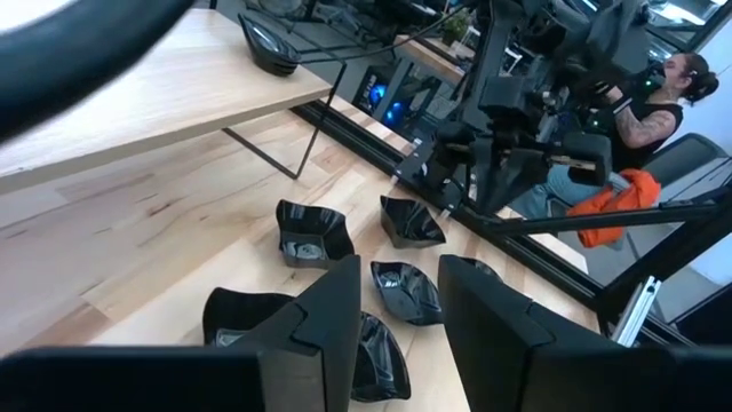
From what you can see, is the glossy black plate at x=316, y=244 narrow enough to fit between fingers opened to 35 mm?
Answer:
no
Hey, the place where the glossy black plate at x=316, y=244 is: how would the teardrop-shaped glossy black dish at x=407, y=290 have to move to get there, in the camera's left/right, up/down and forward/back? I need it in mm. Count right and down and forward as positive.
Answer:
(-110, -53, 10)
